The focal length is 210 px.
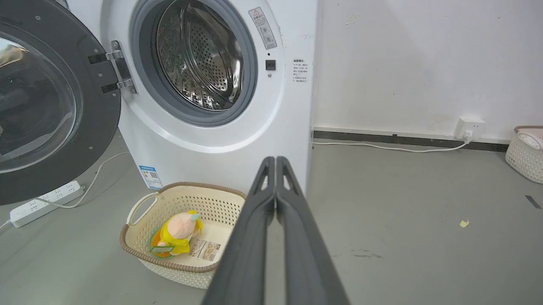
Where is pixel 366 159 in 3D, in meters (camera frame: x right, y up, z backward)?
(0.443, -0.044, -0.959)

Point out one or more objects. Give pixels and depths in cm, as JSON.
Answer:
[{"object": "power strip", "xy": [45, 206], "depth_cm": 76.4}]

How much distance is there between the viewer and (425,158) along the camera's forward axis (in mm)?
935

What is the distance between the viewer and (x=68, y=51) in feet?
1.461

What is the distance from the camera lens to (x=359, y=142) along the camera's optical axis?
1068 millimetres

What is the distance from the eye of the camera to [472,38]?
746 mm

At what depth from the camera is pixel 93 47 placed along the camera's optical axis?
0.481 meters

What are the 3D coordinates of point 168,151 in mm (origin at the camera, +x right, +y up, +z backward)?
(-328, -4, -667)

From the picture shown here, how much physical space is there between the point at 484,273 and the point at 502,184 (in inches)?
18.31

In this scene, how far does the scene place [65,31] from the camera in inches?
17.01

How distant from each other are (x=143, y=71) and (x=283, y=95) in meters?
0.389

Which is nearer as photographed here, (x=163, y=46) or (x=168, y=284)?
(x=168, y=284)

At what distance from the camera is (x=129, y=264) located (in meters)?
0.587

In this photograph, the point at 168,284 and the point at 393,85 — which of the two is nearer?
the point at 168,284

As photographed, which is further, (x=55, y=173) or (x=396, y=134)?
(x=396, y=134)

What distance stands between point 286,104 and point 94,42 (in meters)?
0.480

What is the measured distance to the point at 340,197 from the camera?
0.773 meters

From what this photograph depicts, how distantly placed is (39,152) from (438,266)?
1.046 m
